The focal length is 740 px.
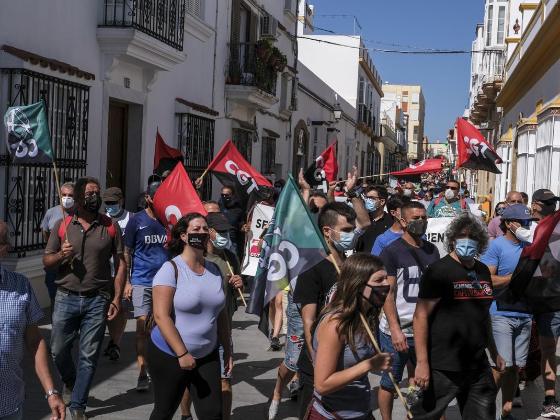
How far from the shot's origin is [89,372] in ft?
18.3

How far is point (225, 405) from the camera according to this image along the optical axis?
5292 millimetres

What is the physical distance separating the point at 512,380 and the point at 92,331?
10.6ft

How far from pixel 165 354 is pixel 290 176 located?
5.21ft

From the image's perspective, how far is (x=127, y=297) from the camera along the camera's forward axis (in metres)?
6.45

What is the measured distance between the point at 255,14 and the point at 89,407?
15235mm

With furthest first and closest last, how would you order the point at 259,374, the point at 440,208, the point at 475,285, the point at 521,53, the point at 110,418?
1. the point at 521,53
2. the point at 440,208
3. the point at 259,374
4. the point at 110,418
5. the point at 475,285

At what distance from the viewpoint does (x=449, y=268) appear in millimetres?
4580

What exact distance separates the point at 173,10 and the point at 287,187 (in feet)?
28.3

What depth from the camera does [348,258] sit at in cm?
385

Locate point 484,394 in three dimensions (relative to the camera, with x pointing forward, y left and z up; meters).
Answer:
(4.51, -1.24, -1.12)

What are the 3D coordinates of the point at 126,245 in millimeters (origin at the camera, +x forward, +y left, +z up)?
(6917, 1427, -325)

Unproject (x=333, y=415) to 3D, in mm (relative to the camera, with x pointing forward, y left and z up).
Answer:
(3682, -267, -1019)

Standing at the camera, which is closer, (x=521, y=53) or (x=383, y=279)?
(x=383, y=279)

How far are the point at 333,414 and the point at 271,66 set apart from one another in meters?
16.3

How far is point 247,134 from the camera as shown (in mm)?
19592

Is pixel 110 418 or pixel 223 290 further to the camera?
pixel 110 418

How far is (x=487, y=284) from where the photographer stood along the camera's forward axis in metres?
4.66

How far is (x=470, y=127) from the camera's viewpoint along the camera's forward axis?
39.7 ft

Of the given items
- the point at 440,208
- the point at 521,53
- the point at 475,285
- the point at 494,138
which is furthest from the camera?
the point at 494,138

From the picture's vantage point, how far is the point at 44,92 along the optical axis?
944cm

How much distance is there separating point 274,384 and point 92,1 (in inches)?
271
